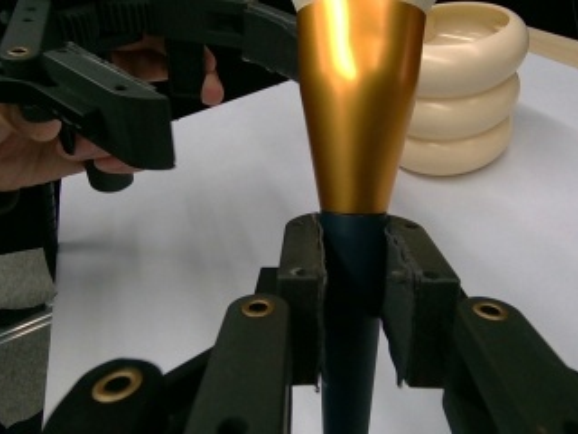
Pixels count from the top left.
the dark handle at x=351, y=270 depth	3.1 in
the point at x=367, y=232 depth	3.1 in
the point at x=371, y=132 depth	2.9 in
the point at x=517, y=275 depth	8.7 in
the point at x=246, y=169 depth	14.1 in
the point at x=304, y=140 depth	14.7 in
